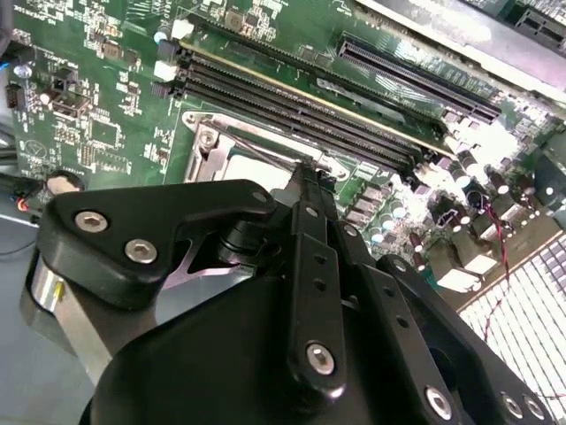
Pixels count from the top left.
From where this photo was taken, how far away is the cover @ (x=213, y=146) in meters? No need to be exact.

0.20

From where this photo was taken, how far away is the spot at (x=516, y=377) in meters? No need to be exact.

0.09

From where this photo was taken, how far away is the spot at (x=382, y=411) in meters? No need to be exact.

0.07

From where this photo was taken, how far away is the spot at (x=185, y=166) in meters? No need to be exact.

0.22

